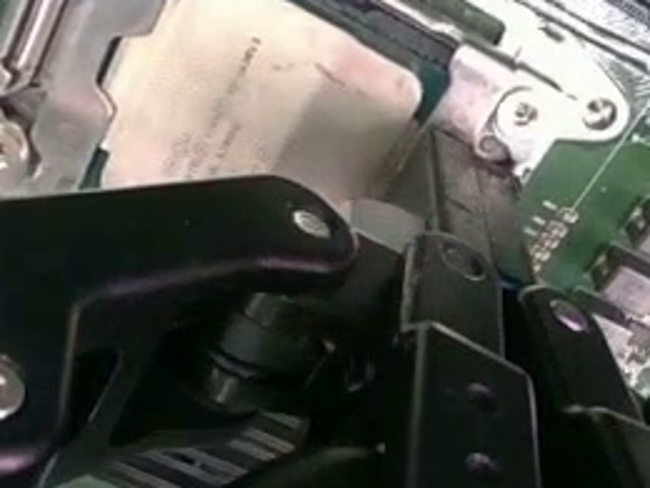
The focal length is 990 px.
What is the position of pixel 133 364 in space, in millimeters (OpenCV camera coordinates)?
(-19, 12, 100)

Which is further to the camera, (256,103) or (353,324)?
(256,103)

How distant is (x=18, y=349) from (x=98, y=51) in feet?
0.28

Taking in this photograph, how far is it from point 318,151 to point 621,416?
72mm

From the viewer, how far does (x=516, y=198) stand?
15.6 centimetres

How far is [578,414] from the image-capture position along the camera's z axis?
0.347 feet

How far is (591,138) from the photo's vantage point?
0.16 m

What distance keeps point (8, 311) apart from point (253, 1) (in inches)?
3.08

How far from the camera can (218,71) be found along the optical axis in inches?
6.00

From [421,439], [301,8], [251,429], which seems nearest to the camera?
[421,439]

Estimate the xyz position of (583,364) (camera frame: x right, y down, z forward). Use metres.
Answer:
(0.031, 0.015, 0.119)

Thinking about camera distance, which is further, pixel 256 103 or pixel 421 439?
pixel 256 103

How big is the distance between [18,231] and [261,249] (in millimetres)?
26

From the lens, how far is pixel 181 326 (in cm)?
11.0

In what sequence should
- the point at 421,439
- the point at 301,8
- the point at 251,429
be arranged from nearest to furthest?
the point at 421,439 → the point at 251,429 → the point at 301,8

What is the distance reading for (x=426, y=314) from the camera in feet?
0.36

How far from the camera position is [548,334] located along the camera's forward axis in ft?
0.40

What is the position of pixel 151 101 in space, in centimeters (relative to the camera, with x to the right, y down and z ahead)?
(-2.7, -2.2, 15.6)

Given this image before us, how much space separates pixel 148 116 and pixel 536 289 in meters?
0.07

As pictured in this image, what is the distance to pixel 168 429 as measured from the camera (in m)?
0.11

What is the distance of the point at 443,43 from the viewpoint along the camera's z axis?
0.498ft

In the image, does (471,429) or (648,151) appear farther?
(648,151)

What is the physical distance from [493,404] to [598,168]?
0.265 feet
